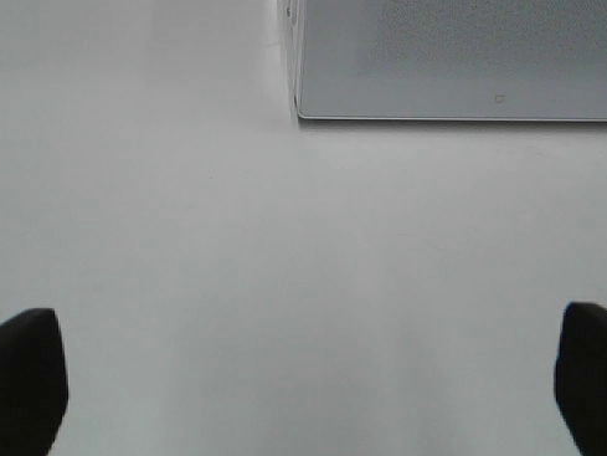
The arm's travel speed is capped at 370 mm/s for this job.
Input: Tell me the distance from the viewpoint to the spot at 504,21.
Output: 44.9cm
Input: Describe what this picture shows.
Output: Two dark gripper fingers sit at the lower left and right edges over a bare pale grey surface, with part of a darker grey, straight-edged object at the top right.
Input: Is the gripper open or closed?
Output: The gripper is open, with its two fingers far apart.
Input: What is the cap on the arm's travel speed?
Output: 370 mm/s
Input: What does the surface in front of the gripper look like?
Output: A plain, smooth, pale grey surface
